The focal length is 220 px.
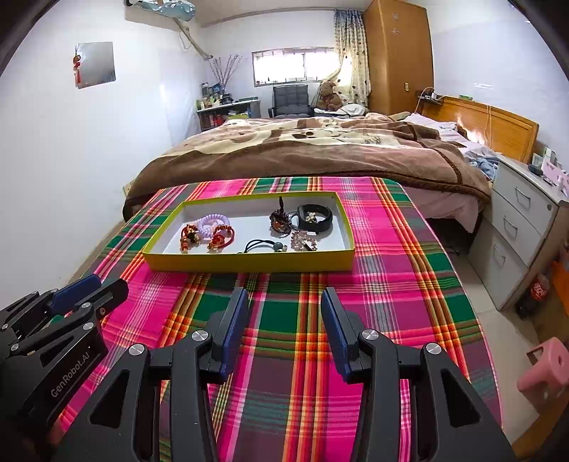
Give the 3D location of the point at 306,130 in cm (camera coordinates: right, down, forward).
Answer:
(12.9, -60.2, 110.9)

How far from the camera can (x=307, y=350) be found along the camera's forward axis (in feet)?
0.588

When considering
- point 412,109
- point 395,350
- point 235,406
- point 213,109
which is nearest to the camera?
point 395,350

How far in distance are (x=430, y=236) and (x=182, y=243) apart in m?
0.380

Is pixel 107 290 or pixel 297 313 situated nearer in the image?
pixel 107 290

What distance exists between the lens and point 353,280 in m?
0.240

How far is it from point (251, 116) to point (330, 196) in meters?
2.573

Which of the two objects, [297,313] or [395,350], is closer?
[395,350]

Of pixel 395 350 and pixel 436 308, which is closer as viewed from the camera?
pixel 395 350

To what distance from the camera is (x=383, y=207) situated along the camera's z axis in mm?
360

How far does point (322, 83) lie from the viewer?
221.3 cm

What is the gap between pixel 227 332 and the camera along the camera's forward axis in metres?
0.080

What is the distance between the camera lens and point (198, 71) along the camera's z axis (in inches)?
83.98

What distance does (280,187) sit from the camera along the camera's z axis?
452mm

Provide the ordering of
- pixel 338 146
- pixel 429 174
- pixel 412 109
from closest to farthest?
pixel 429 174
pixel 338 146
pixel 412 109

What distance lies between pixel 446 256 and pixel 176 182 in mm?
900

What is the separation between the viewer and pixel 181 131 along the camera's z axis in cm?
207.0

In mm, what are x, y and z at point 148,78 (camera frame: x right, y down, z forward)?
(-1261, -1507, 1339)

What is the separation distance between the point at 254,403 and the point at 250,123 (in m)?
1.787

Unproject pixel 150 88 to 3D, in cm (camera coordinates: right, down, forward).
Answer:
(-124.9, -141.9, 141.6)

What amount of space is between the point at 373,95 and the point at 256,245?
2.758 metres

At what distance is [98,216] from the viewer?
1140 mm

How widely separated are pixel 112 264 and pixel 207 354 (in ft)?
1.130
